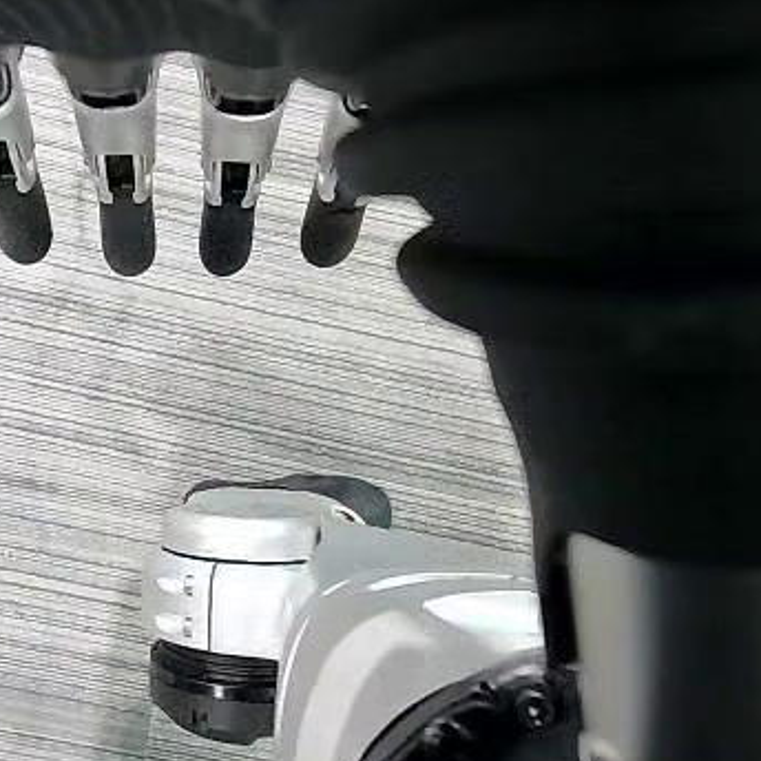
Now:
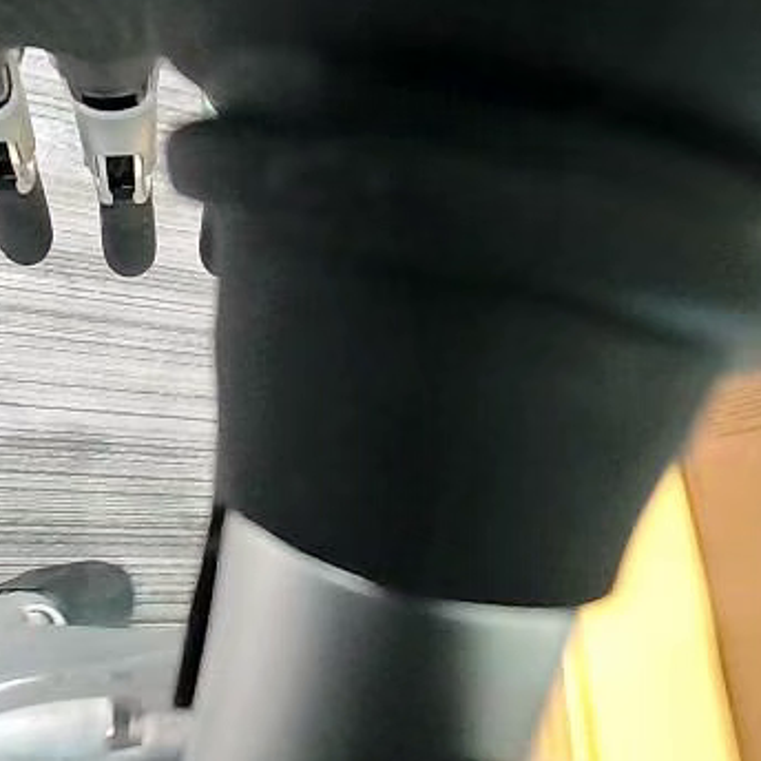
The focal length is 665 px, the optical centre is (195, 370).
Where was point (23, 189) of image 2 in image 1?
on the gripper
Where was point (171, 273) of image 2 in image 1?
hidden
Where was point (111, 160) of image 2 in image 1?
on the gripper
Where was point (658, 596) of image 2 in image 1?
out of view
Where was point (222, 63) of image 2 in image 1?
on the gripper
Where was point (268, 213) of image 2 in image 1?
on the gripper
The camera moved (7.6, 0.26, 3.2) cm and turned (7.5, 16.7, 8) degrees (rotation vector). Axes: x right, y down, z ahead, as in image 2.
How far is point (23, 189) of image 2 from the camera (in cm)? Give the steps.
Same point in image 1: it moves with the camera, so can't triangulate
Depth ~ 15.9 cm
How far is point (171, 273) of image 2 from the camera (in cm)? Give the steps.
Same point in image 1: hidden, so can't triangulate
Depth ~ 70.8 cm
